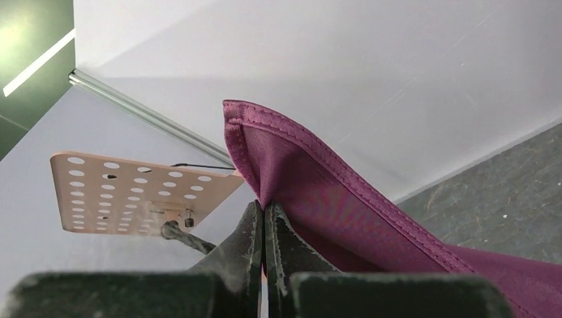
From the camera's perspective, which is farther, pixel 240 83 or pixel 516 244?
pixel 240 83

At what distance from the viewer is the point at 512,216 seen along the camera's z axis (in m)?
0.623

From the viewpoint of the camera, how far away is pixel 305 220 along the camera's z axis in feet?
0.479

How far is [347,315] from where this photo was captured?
0.104ft

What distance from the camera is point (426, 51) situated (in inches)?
25.11

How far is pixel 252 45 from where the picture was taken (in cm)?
72.7

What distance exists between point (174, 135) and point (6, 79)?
2113mm

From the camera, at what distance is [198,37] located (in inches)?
29.47

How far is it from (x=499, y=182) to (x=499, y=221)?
8.9 centimetres

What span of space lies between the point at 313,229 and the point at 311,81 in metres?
0.644

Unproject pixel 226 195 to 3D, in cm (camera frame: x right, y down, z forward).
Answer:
(-9.1, 6.2, 58.2)

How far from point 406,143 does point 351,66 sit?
0.783 feet

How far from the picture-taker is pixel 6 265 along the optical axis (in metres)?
0.705

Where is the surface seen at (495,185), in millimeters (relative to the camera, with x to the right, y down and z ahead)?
(416, 51, 689)

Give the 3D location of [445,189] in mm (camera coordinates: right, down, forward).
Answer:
(378, 70, 815)

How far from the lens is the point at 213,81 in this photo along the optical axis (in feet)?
2.733

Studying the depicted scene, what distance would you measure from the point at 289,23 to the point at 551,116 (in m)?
0.509

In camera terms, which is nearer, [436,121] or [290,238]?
[290,238]

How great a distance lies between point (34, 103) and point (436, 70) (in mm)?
2631

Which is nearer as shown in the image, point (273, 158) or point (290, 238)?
point (290, 238)

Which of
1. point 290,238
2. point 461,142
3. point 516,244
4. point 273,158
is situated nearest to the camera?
point 290,238

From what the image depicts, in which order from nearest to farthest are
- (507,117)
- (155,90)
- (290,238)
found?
(290,238), (507,117), (155,90)

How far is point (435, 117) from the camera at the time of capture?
74.2 cm
